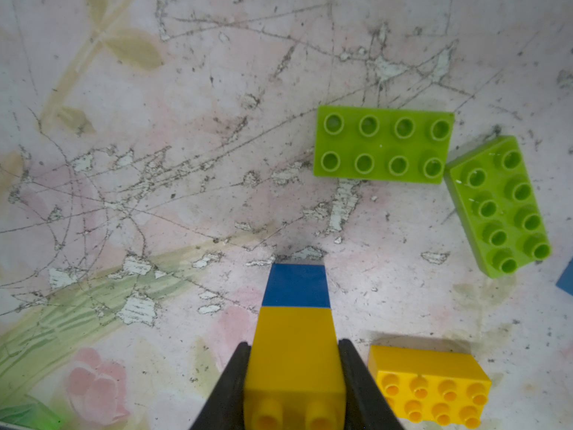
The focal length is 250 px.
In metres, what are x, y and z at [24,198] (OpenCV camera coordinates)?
(-0.157, -0.009, 0.152)

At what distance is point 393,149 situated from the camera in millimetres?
119

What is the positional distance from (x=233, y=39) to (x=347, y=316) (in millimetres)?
157

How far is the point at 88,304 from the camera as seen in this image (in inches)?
6.65

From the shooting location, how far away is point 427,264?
14.4 cm

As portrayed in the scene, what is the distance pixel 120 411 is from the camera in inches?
7.62

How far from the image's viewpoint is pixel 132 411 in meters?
0.193

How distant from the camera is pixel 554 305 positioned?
145 mm

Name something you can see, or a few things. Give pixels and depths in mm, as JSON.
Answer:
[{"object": "yellow oblong brick", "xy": [430, 381], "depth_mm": 142}, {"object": "short stem", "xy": [294, 327], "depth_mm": 100}]

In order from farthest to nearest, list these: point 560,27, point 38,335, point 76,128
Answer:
point 38,335 → point 76,128 → point 560,27

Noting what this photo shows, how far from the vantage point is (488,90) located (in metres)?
0.118

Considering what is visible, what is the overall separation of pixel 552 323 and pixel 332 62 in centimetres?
19.2

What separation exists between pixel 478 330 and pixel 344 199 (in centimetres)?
11.6

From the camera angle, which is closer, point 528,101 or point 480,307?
point 528,101

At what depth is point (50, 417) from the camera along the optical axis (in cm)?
20.1

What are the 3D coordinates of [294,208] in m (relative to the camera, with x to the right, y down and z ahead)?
(0.005, -0.004, 0.141)

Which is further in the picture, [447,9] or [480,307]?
[480,307]

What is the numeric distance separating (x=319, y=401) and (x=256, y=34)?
142 millimetres
